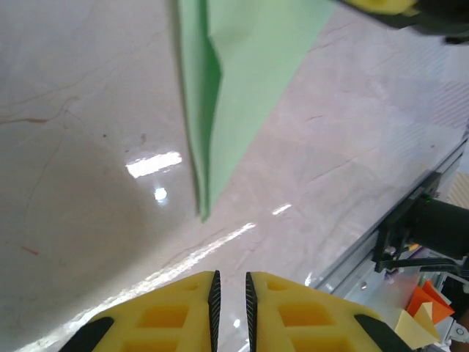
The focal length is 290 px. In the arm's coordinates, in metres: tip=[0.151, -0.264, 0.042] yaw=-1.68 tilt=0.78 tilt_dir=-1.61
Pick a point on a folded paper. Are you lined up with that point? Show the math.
Folded paper: at (242, 66)
Going straight down, the gripper lands at: (178, 246)
Gap right in the picture ≈ 0.033 m
Gap up in the picture ≈ 0.064 m
Picture right, in the arm's axes = (cos(yaw), sin(yaw)) = (cos(-1.68), sin(-1.68)) = (-0.109, -0.994)
Picture up, in the arm's axes = (-sin(yaw), cos(yaw)) = (0.994, -0.109)
Move = gap right * picture right + gap up * picture up = 0.033 * (-0.109, -0.994) + 0.064 * (0.994, -0.109) = (0.060, -0.040) m
New position = tip + move = (0.151, -0.264) + (0.060, -0.040) = (0.211, -0.304) m
Distance to move = sqrt(0.060^2 + (-0.040)^2) = 0.072 m
Lined up (within 0.02 m)? 0.072 >= 0.02, so no
